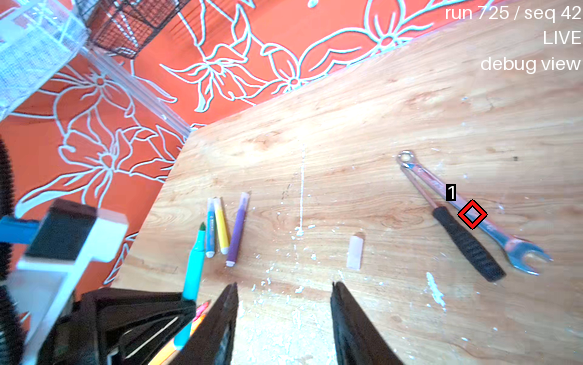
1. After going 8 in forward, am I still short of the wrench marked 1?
nope
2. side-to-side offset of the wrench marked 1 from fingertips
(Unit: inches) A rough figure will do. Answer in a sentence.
To be in line with the wrench marked 1, the fingertips should slide 8 in to the right.
